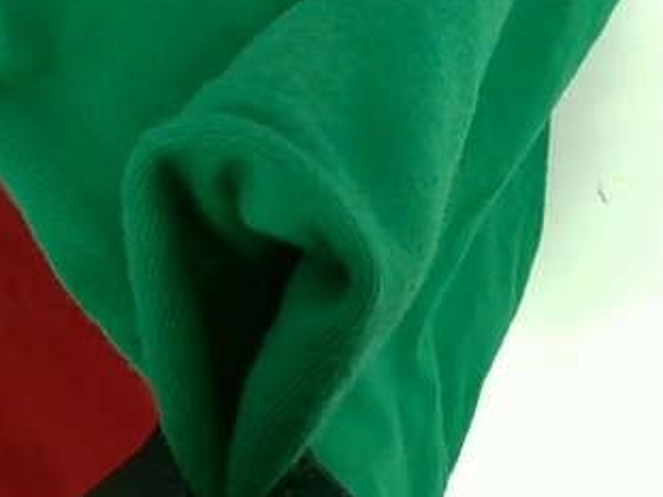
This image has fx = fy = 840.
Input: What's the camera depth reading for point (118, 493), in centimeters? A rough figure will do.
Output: Close to 8 cm.
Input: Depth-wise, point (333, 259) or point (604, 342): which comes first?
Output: Point (333, 259) is closer.
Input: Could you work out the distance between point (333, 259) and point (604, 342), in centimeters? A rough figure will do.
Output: Estimated: 27 cm.
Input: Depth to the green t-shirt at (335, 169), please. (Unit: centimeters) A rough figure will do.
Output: Its depth is about 9 cm.
